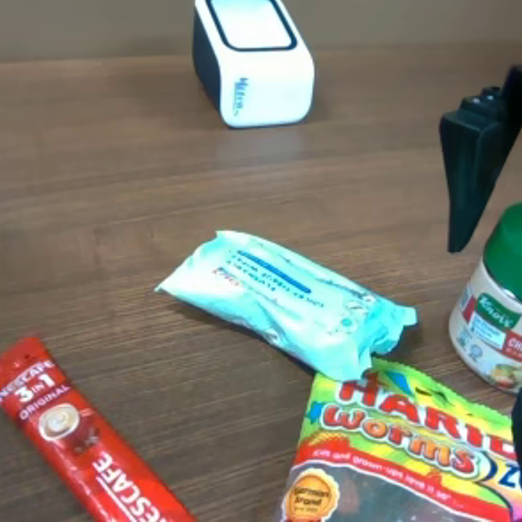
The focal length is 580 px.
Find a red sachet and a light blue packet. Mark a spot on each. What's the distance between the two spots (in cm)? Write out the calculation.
Red sachet: pixel (109, 476), depth ~ 24.1 cm
Light blue packet: pixel (258, 284), depth ~ 32.2 cm
Offset across the image ~ 9.6 cm
Depth offset = 32.2 - 24.1 = 8.1 cm
Straight-line distance = sqrt(offset across the image**2 + depth offset**2) = sqrt(9.6**2 + 8.1**2) = 12.6 cm
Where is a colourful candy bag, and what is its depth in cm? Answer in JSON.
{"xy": [403, 451], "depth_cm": 24.4}
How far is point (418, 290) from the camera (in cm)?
36.8
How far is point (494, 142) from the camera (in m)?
0.269
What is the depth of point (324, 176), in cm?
46.8
